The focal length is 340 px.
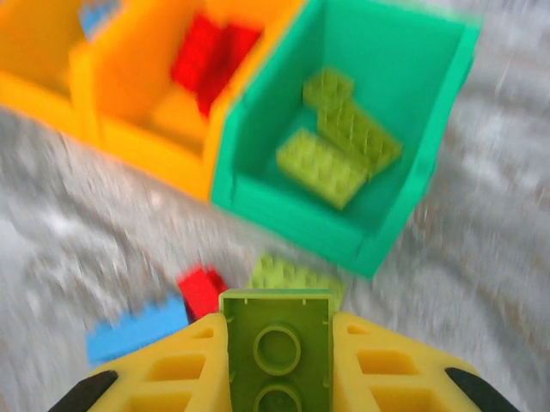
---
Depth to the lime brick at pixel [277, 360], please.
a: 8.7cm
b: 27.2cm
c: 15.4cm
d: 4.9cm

a

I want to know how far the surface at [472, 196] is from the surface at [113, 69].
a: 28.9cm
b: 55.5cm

a

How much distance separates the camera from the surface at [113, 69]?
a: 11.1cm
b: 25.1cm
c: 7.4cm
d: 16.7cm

b

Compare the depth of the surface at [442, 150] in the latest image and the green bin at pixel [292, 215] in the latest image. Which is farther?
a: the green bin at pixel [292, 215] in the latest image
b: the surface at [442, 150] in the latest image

b

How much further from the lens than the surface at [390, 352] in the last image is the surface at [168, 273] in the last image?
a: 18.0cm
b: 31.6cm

a

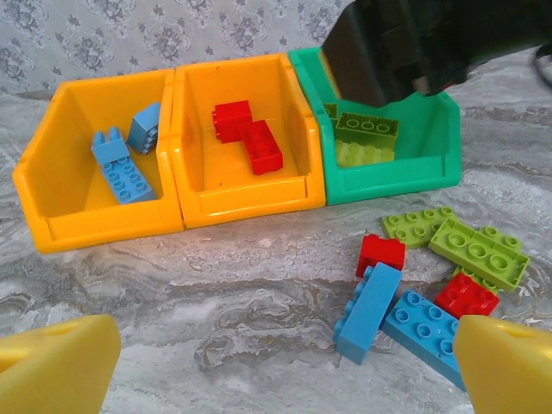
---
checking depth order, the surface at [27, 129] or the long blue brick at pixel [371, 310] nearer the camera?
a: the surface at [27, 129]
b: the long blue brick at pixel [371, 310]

b

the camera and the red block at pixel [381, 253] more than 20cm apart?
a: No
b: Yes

b

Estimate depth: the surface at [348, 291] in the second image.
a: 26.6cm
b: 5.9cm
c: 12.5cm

a

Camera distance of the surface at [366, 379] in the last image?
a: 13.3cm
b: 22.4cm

b

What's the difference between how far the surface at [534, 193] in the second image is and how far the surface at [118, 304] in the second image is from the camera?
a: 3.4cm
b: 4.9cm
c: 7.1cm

b

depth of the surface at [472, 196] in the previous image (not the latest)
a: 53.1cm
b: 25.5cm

b

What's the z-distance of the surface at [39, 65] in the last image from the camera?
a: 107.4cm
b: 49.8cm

b

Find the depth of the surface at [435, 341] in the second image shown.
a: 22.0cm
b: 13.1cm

a

